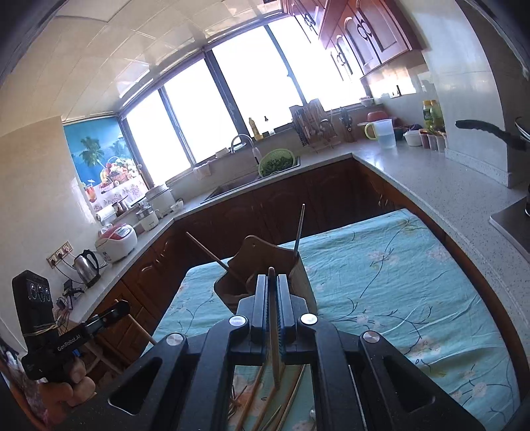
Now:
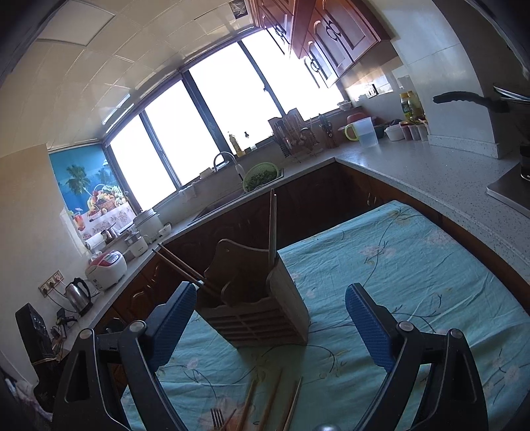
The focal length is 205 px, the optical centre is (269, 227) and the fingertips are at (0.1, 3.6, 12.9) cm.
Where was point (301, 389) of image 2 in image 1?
[305, 371]
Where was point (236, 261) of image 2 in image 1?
[260, 256]
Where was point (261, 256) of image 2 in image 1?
[284, 254]
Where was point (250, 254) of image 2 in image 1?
[275, 251]
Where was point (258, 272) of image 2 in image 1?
[280, 268]
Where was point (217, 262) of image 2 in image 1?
[243, 254]
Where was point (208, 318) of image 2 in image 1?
[229, 303]
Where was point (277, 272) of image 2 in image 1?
[297, 270]
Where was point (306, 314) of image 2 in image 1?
[314, 306]
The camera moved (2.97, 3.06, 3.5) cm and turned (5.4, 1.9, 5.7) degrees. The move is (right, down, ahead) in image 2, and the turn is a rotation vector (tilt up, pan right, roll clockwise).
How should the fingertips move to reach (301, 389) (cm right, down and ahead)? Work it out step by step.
In image 1: (305, 371)
Lens distortion: too large to triangulate
Depth by eye ≈ 20.5 cm
Right of the camera ≈ 4.3 cm
Down from the camera ≈ 21.4 cm
Offset = (right, down, depth) − fingertips = (4.3, 21.4, 20.5) − (0.1, 3.6, 12.9) = (4.2, 17.8, 7.6) cm
Between the fingers? no
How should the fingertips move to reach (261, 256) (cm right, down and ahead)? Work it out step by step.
In image 1: (284, 254)
Lens distortion: small
With the camera's turn undone = (284, 254) rotated by (-5.4, -1.9, -5.7) degrees = (281, 273)
Parallax in x = 281 − 261 = 20 px
Pixels from centre = 281 − 269 = 12 px
Depth = (focal length × move right − pixels from centre × move ahead) ÷ parallax = (205 × 2.97 − 12 × 3.5) ÷ 20 = (608.85 − 42) ÷ 20 = 566.85 ÷ 20 = 28.3 cm
Right of the camera = (x − centre x) × depth ÷ focal length = (261 − 269) × 28.3 ÷ 205 = -1.1 cm
Down from the camera = (y − centre y) × depth ÷ focal length = (256 − 227) × 28.3 ÷ 205 = 4.0 cm
Offset = (right, down, depth) − fingertips = (-1.1, 4.0, 28.3) − (0.1, 3.6, 12.9) = (-1.2, 0.4, 15.4) cm
Between the fingers? no
